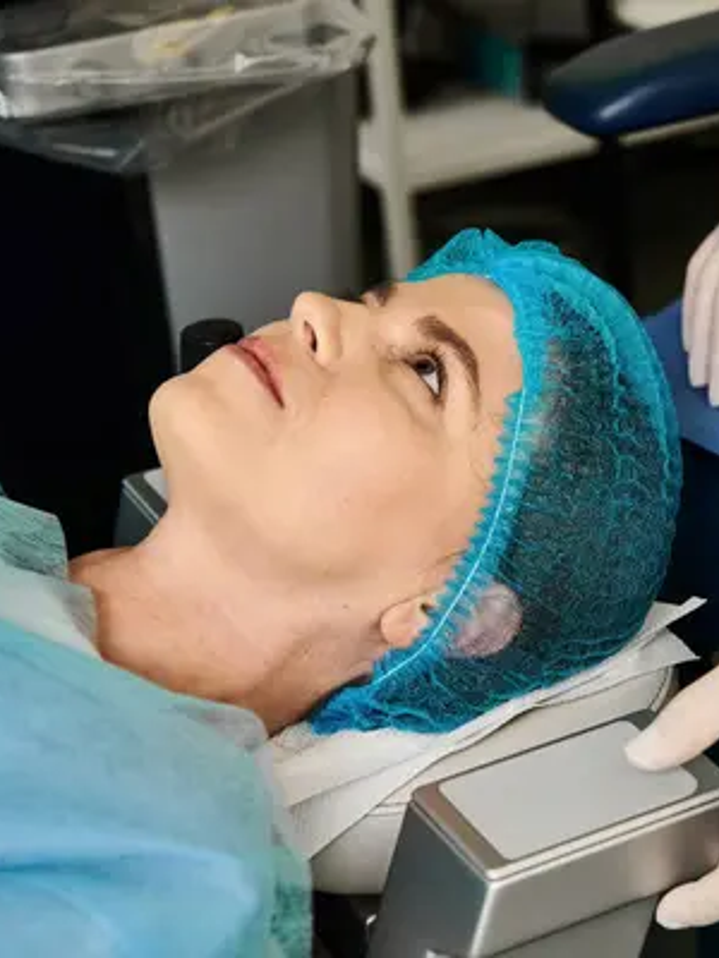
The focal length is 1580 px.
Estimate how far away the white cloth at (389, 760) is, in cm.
97.2
